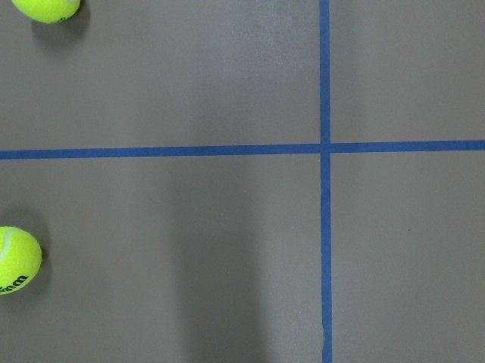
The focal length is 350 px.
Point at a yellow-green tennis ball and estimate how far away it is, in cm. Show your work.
Pixel: (20, 252)
Edges: (20, 229), (20, 288)
Apparent size = 288 - 229 = 59 px
Physical size ≈ 5.9 cm
Distance = focal length × physical size / apparent size = 350 × 5.9 / 59 = 35.0 cm
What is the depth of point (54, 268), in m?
0.39
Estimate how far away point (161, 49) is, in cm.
38.0
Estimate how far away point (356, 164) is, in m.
0.36
